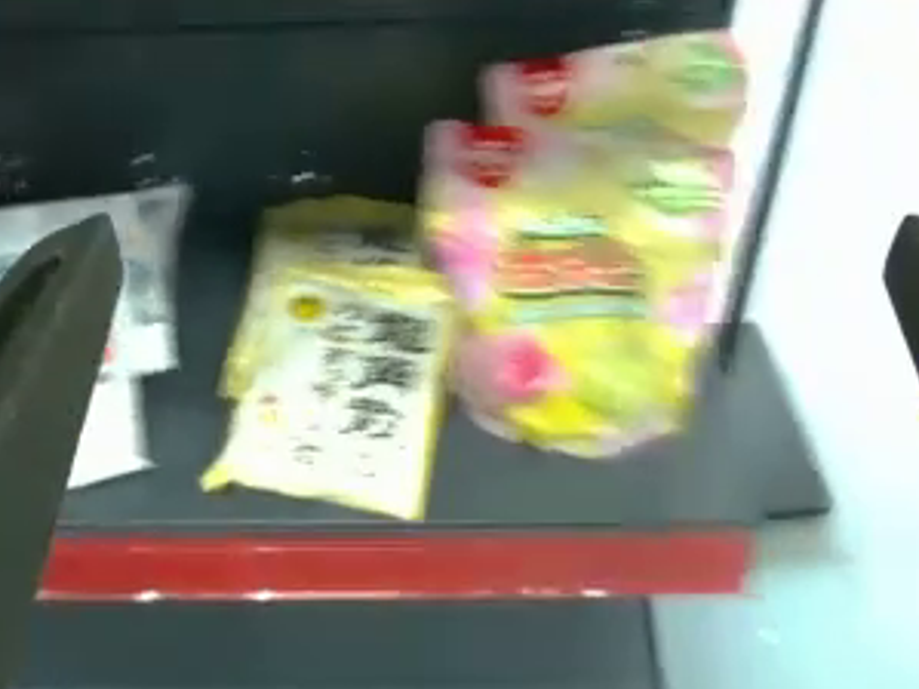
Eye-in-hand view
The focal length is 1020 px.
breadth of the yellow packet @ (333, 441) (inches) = 4.9
